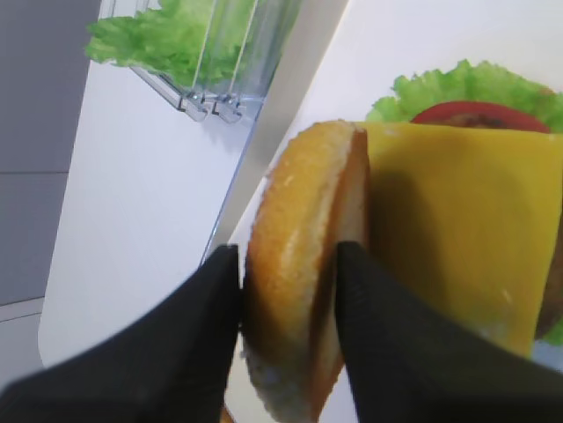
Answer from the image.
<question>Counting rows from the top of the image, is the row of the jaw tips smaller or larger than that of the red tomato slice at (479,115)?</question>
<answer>larger</answer>
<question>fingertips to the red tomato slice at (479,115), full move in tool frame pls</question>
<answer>right 7.2 centimeters, up 3.8 centimeters and forward 5.6 centimeters</answer>
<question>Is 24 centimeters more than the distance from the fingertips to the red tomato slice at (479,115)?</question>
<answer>yep</answer>
